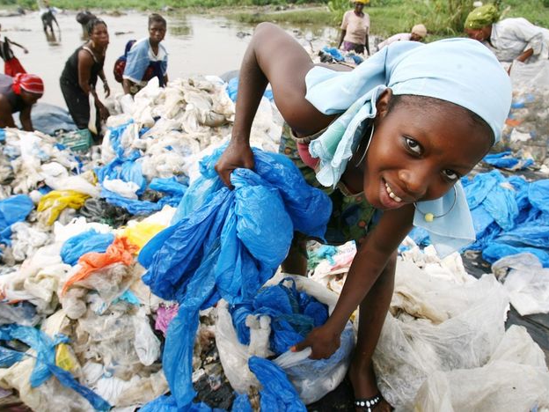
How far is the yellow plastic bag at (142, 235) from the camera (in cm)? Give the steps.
Opposite edges: (134, 252), (164, 224)
Physical span ≈ 25.1 cm
Span in the image = √((164 - 134)² + (252 - 224)²) = 41 px
Focal length ≈ 380 px
Depth = focal length × physical span / span in the image = 380 × 25.1 / 41 = 232.6 cm
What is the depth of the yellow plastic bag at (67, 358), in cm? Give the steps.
Opposite edges: (59, 343), (73, 373)
Physical span ≈ 16.0 cm
Span in the image = √((73 - 59)² + (373 - 343)²) = 33 px
Depth = focal length × physical span / span in the image = 380 × 16.0 / 33 = 184.2 cm
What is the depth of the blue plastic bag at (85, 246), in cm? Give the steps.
Opposite edges: (60, 257), (113, 233)
Physical span ≈ 34.7 cm
Span in the image = √((113 - 60)² + (257 - 233)²) = 58 px
Depth = focal length × physical span / span in the image = 380 × 34.7 / 58 = 227.3 cm
